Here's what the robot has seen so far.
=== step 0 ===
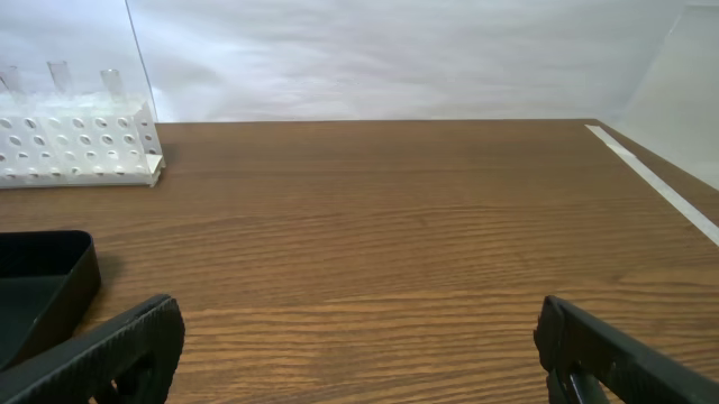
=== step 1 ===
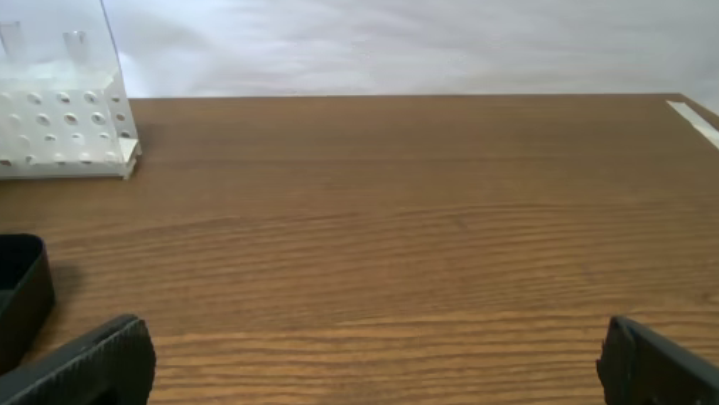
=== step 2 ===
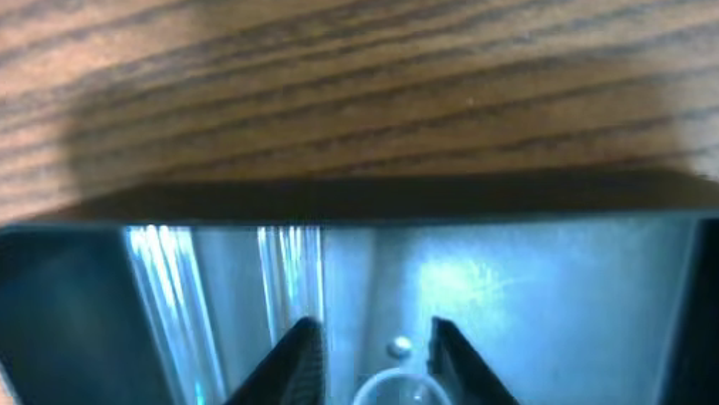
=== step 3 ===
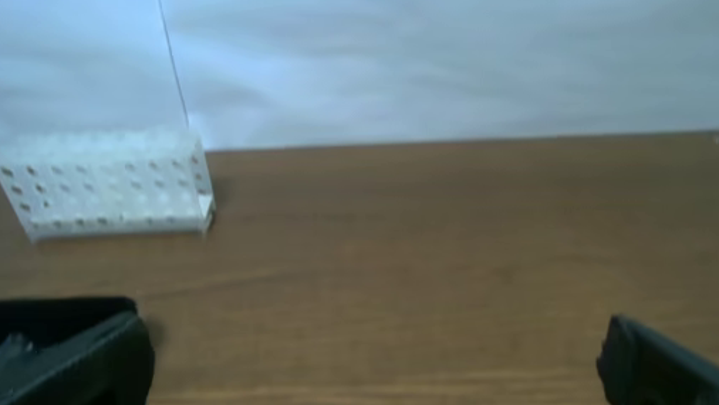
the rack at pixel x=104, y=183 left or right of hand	left
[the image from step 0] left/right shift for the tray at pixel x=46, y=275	272 mm left
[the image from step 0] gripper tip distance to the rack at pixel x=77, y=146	437 mm
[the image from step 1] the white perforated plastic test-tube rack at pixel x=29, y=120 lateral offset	317 mm left
